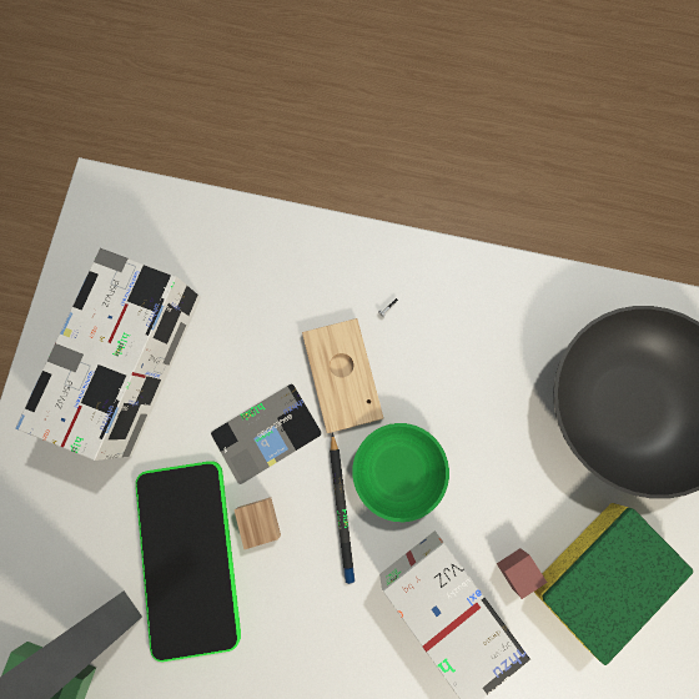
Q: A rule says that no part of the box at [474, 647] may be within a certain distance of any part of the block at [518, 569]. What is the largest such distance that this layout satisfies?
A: 1 inch
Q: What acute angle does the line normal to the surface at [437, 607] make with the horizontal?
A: 90°
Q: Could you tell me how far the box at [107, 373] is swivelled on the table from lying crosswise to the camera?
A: 69°
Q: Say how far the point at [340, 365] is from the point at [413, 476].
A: 5 inches
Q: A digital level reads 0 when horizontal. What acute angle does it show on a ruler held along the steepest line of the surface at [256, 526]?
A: 0°
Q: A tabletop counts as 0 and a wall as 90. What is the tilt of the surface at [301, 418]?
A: 0°
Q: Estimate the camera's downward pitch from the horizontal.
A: 81°
